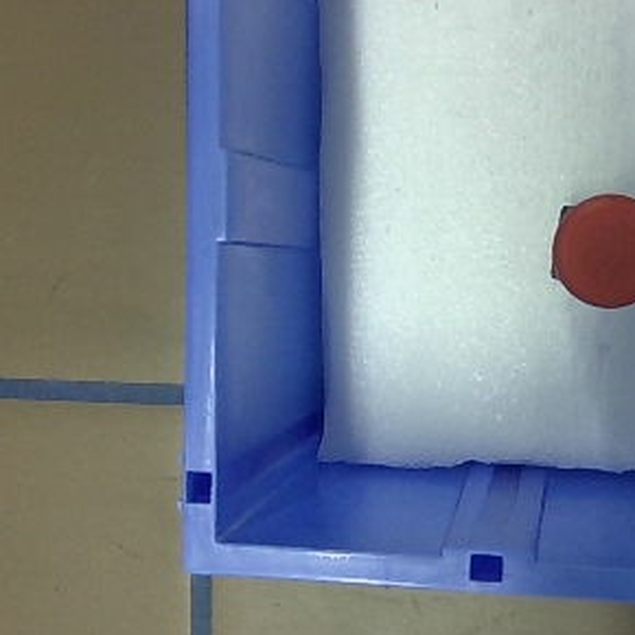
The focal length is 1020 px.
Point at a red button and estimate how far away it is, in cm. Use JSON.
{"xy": [609, 239], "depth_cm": 33.8}
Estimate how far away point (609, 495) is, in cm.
40.0
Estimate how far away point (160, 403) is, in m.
0.474
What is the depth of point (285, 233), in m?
0.387
